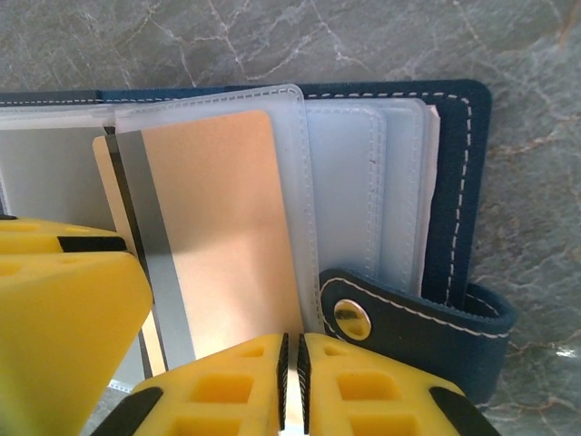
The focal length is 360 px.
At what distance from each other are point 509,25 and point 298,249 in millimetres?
61

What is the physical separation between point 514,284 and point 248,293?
6.2 centimetres

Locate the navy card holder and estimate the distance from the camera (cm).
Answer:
(454, 182), 6.9 cm

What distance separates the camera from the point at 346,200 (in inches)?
3.03

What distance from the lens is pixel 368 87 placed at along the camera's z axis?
0.075 metres

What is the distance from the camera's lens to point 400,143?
70 mm

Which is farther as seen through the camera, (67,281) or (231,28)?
(231,28)

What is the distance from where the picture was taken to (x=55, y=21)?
0.354ft

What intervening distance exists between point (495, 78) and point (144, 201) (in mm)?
86

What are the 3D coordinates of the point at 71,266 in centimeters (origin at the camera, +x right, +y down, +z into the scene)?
(-4.2, 1.0, 6.6)

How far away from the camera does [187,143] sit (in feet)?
0.280

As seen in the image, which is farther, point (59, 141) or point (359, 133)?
point (59, 141)

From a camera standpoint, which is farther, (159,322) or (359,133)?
(159,322)

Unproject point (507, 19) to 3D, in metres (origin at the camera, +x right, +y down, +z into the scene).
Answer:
(0.040, -0.036, 0.065)

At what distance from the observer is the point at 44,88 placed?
0.383ft

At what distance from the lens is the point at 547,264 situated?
0.072m

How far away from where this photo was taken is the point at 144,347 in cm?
11.2

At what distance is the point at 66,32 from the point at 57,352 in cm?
9.6
